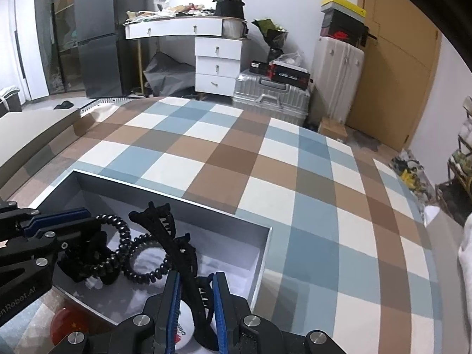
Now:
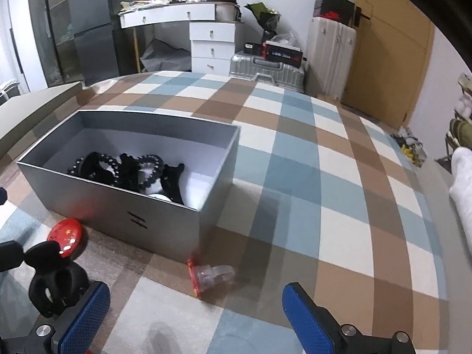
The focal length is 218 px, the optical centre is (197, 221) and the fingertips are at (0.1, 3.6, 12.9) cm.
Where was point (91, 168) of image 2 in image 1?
[95, 248]
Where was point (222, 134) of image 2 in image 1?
[254, 230]
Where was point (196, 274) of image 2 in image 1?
out of view
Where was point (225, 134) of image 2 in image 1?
[259, 231]
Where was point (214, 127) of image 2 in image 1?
[245, 223]
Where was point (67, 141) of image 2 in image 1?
[64, 205]
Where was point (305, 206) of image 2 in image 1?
[322, 294]
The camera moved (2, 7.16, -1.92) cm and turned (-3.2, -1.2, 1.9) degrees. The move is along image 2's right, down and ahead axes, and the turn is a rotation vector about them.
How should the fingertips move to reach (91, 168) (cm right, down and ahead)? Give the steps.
Match in image 1: (95, 248)
Lens distortion: too large to triangulate
Estimated depth: about 18.2 cm
Right of the camera: about -9.9 cm
Down from the camera: about -5.0 cm
Offset = (right, down, depth) - fingertips = (-9.9, -5.0, 18.2) - (0.1, 3.6, 12.9) = (-10.0, -8.6, 5.3) cm
Would the fingertips close on that exact spot? no
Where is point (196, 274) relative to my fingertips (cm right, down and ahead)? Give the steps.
Match in image 1: out of view, so can't triangulate
Estimated depth: about 14.0 cm
Right of the camera = (x - centre x) * depth / focal length = (196 - 197) * 14.0 / 218 = -0.1 cm
Down from the camera = (y - centre y) * depth / focal length = (274 - 221) * 14.0 / 218 = 3.4 cm
Offset = (right, down, depth) - fingertips = (-0.1, 3.4, 14.0) - (0.1, 3.6, 12.9) = (-0.2, -0.2, 1.1) cm
Would the fingertips close on that exact spot? maybe
